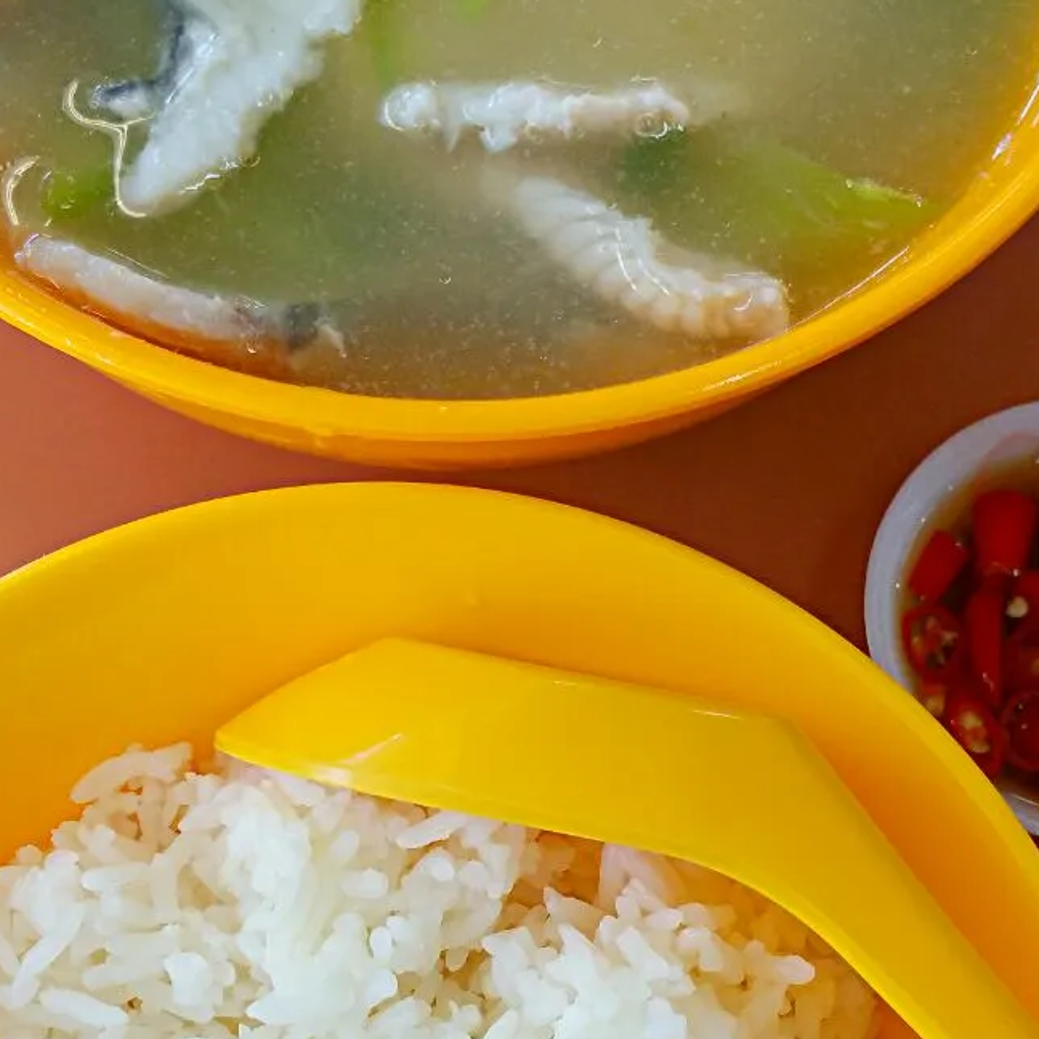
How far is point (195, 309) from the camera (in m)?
0.282
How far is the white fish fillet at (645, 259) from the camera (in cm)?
28.8
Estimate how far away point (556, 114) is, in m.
0.294
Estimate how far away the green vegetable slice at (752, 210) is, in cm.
29.3
